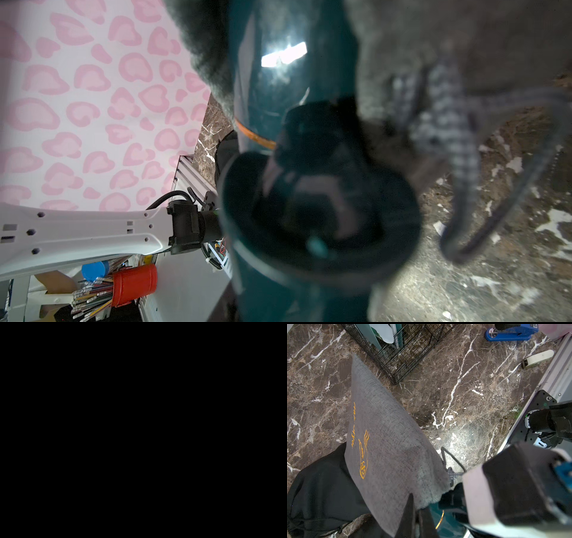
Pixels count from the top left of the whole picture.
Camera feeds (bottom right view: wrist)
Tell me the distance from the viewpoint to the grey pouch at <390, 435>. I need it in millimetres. 114 millimetres
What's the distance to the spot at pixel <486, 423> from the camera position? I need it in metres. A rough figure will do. 0.41 metres
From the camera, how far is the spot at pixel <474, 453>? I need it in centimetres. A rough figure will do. 40 centimetres
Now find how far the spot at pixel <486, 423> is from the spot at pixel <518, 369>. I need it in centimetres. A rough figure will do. 20 centimetres
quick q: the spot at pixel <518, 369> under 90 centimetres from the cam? Yes
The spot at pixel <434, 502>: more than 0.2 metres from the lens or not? No
